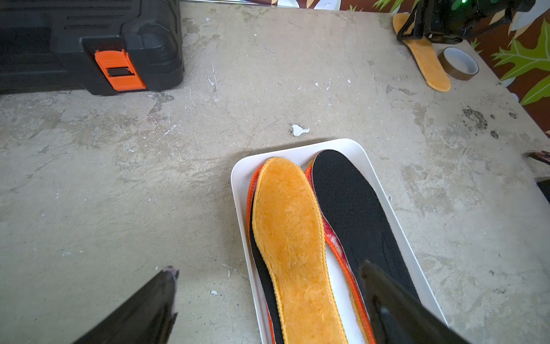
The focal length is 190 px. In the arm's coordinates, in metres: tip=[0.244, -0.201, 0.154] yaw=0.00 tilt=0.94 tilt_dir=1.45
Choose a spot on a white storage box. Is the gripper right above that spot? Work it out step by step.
White storage box: pixel (239, 191)
Going straight down, the gripper lands at: (255, 275)
Offset right in the picture ≈ -0.023 m
Offset up in the picture ≈ 0.092 m
Picture right, in the arm's axes = (cos(yaw), sin(yaw)) = (cos(0.00), sin(0.00)) = (1.000, 0.000)
Picture up, in the arm's axes = (-sin(yaw), cos(yaw)) = (0.000, 1.000)
Move = offset right * picture right + offset up * picture up = -0.023 * (1.000, 0.000) + 0.092 * (0.000, 1.000) = (-0.023, 0.092) m
Goal = tip + move = (0.244, -0.201) + (-0.023, 0.092) = (0.221, -0.109) m
Length of the move = sqrt((-0.023)^2 + 0.092^2) = 0.095 m
Lined up (within 0.02 m)? 0.095 >= 0.02, so no
